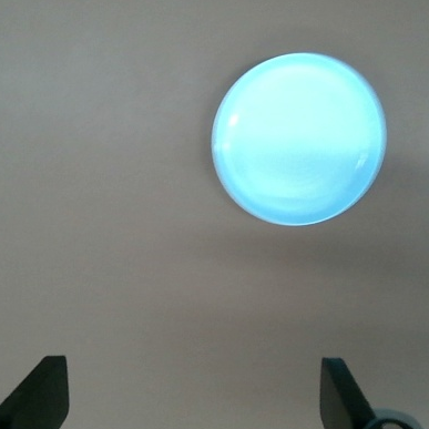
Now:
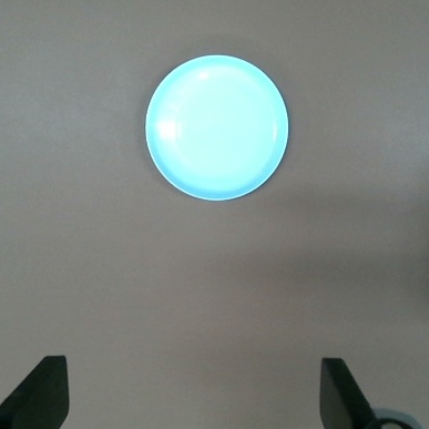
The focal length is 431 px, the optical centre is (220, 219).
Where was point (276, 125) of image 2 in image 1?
[367, 140]
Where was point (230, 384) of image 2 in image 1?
[288, 424]
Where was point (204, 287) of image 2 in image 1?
[267, 319]
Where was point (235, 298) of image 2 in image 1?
[302, 333]
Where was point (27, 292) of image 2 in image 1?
[67, 315]
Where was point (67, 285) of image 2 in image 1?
[112, 310]
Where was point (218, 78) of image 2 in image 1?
[302, 80]
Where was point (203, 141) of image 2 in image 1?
[278, 154]
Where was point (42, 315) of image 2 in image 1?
[84, 341]
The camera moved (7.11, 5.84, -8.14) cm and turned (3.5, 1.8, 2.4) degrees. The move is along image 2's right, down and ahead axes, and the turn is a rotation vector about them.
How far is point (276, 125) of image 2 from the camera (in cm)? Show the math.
Same point in image 1: (367, 140)
Lens distortion: small
With the camera's turn undone = (367, 140) rotated by (-3.5, -1.8, -2.4) degrees = (348, 162)
Disparity in x = 348 - 276 = 72 px
Pixels from centre = 348 - 220 = 128 px
Depth = (focal length * move right - pixels from centre * move ahead) / disparity = (431 * 7.11 - 128 * (-8.14)) / 72 = (3064.41 - (-1041.92)) / 72 = 4106.33 / 72 = 57.0 cm
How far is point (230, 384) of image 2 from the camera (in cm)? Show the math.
Same point in image 1: (288, 424)
Lens distortion: small
With the camera's turn undone = (288, 424) rotated by (-3.5, -1.8, -2.4) degrees = (285, 453)
Disparity in y = 453 - 384 = 69 px
Pixels from centre = 453 - 219 = 234 px
Depth = (focal length * move down - pixels from centre * move ahead) / disparity = (431 * 5.84 - 234 * (-8.14)) / 69 = (2517.04 - (-1904.76)) / 69 = 4421.8 / 69 = 64.1 cm
